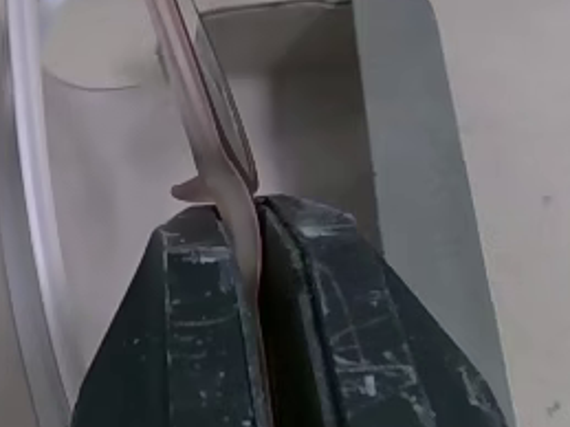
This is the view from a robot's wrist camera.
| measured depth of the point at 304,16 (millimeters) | 170 |
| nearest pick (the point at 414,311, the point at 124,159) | point at 414,311 |
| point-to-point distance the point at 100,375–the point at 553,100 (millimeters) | 143 |
